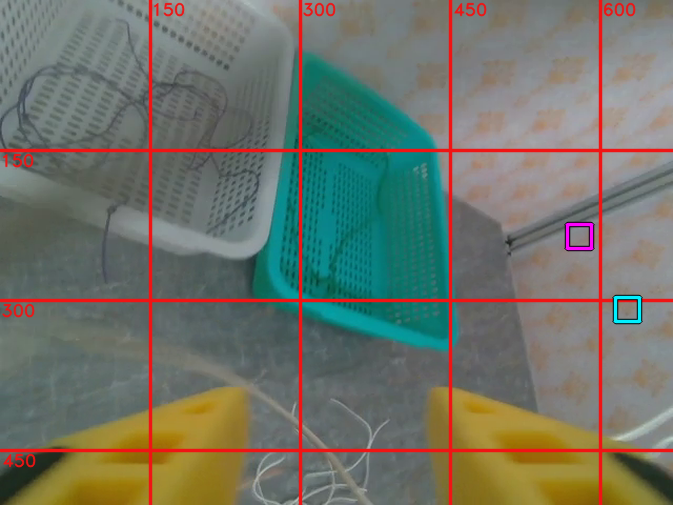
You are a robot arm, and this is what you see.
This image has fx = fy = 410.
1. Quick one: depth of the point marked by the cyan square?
Approximately 29.8 inches.
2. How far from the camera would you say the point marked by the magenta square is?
Approximately 34.2 inches.
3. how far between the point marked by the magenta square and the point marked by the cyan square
Approximately 7.1 inches.
